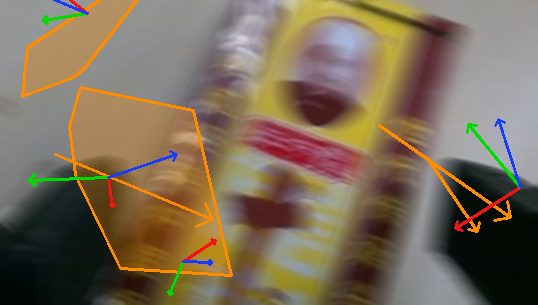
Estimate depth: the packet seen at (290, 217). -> About 4.3 in
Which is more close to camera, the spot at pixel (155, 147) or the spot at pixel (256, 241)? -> The spot at pixel (256, 241)
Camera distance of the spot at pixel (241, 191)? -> About 4.3 in
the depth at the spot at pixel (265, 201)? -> About 4.3 in
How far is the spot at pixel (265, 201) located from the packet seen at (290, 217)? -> About 0.3 in
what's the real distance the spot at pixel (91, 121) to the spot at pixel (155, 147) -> About 0.9 in
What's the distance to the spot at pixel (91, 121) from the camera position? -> About 5.3 in
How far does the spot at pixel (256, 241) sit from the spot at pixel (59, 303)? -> About 2.0 in
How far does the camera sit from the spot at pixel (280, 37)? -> About 4.7 in
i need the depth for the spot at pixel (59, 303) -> About 2.5 in
